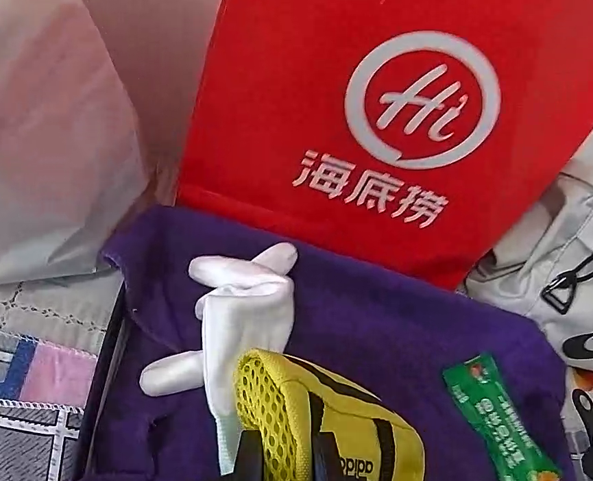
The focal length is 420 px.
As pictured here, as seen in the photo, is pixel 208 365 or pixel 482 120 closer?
pixel 208 365

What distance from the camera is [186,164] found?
24.7 cm

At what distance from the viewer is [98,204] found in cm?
22.0

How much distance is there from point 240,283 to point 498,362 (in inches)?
9.05

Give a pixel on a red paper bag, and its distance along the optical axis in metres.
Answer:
(395, 88), 0.206 metres

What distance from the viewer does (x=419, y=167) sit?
241 mm

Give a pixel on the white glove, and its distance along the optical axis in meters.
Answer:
[245,301], 0.195 meters

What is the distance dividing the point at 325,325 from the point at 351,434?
0.153 metres

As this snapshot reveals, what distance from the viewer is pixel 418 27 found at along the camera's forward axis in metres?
0.182

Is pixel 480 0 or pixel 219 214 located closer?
pixel 480 0

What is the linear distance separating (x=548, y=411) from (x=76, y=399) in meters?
0.336

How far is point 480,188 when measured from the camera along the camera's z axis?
250 millimetres

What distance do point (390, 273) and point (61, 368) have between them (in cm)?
22.1

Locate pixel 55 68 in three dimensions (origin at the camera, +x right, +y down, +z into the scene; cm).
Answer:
(-9.9, -7.9, 14.8)

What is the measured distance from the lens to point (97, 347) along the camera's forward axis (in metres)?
0.214

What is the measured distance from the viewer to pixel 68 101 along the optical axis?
0.165m

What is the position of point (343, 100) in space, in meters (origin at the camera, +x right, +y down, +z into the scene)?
(0.024, -0.075, 0.213)

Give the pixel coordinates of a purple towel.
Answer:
[361,328]

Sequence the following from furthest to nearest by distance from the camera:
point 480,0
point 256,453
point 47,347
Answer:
point 47,347 → point 480,0 → point 256,453

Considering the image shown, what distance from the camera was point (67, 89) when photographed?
16.1 centimetres
